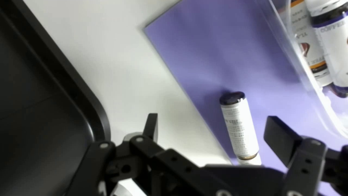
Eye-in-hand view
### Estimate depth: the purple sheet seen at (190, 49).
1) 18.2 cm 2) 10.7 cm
1

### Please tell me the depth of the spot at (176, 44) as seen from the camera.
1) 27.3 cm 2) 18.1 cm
2

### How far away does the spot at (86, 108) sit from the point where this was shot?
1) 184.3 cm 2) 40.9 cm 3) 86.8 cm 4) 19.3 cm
4

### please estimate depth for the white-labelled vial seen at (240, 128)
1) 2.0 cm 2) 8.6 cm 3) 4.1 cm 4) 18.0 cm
4

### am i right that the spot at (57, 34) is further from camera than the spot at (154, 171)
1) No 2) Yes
2

